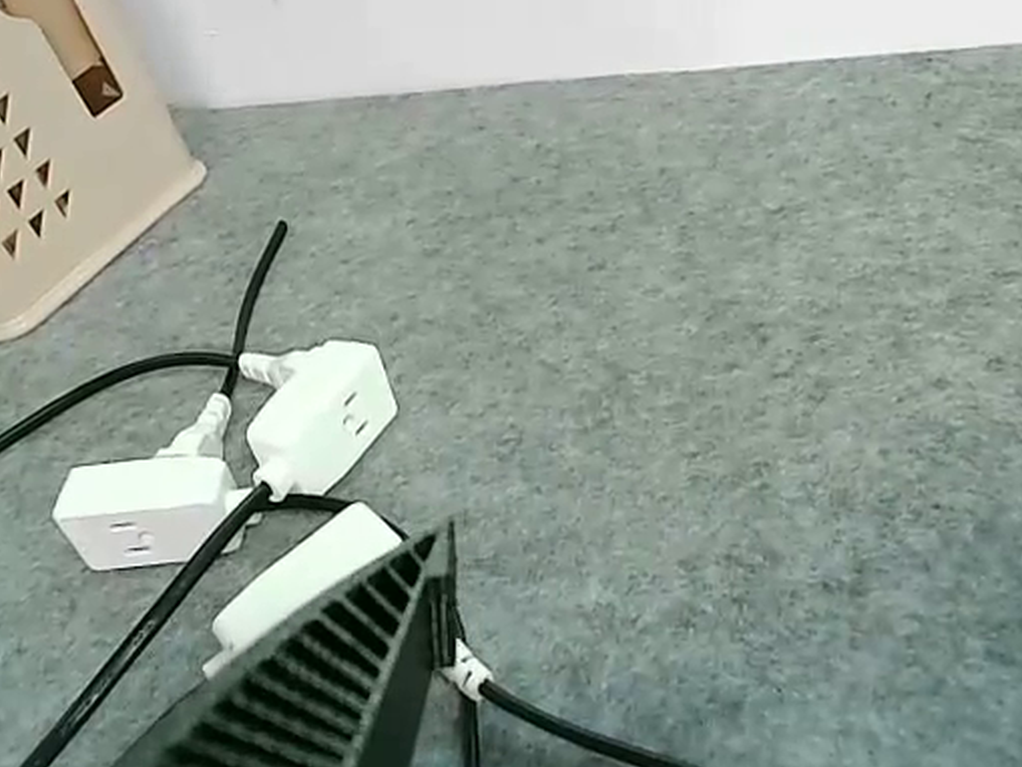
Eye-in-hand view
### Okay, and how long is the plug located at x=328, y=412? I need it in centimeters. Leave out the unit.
5.4

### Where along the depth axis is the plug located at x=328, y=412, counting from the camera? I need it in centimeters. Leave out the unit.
27.0

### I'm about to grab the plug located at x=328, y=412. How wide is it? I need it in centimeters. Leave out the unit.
3.3

